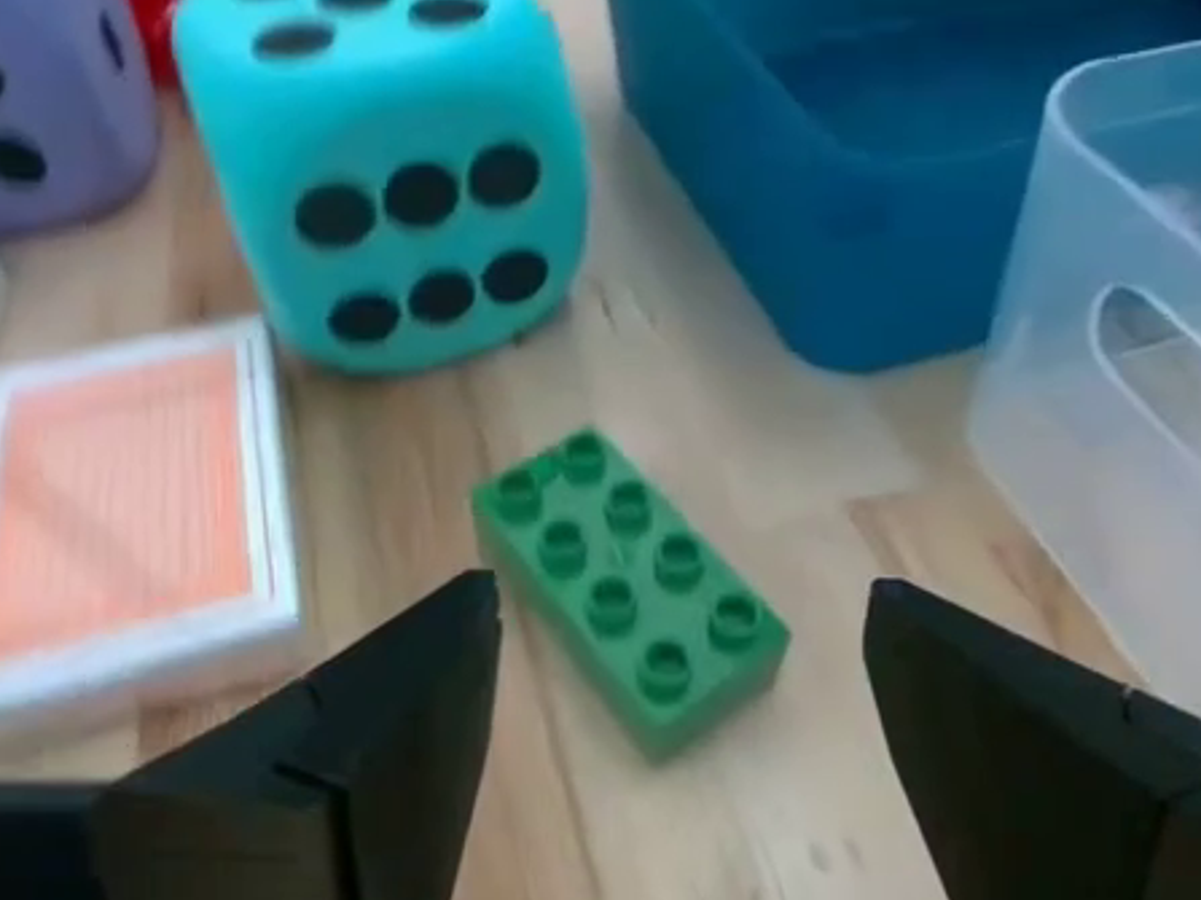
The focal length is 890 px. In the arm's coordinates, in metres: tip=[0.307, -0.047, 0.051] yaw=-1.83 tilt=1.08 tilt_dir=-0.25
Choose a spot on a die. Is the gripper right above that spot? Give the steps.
Die: at (377, 90)
Spot straight below the gripper: (671, 809)
Error right in the image ≈ -0.056 m
Error up in the image ≈ 0.112 m
Image right, in the arm's axes = (cos(yaw), sin(yaw)) = (cos(-1.83), sin(-1.83)) = (-0.256, -0.967)
Image up, in the arm's axes = (-sin(yaw), cos(yaw)) = (0.967, -0.256)
Move = error right × image right + error up × image up = -0.056 × (-0.256, -0.967) + 0.112 × (0.967, -0.256) = (0.123, 0.025) m
Goal = tip + move = (0.307, -0.047) + (0.123, 0.025) = (0.430, -0.022) m
Length of the move = √(0.123² + 0.025²) = 0.126 m
Lined up (within 0.02 m)? 0.126 ≥ 0.02, so no
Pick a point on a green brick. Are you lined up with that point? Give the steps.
Green brick: at (670, 630)
Spot straight below the gripper: (671, 809)
Error right in the image ≈ 0.000 m
Error up in the image ≈ 0.026 m
Image right, in the arm's axes = (cos(yaw), sin(yaw)) = (cos(-1.83), sin(-1.83)) = (-0.256, -0.967)
Image up, in the arm's axes = (-sin(yaw), cos(yaw)) = (0.967, -0.256)
Move = error right × image right + error up × image up = 0.000 × (-0.256, -0.967) + 0.026 × (0.967, -0.256) = (0.025, -0.007) m
Goal = tip + move = (0.307, -0.047) + (0.025, -0.007) = (0.332, -0.054) m
Length of the move = √(0.025² + (-0.007)²) = 0.026 m
Lined up (within 0.02 m)? 0.026 ≥ 0.02, so no
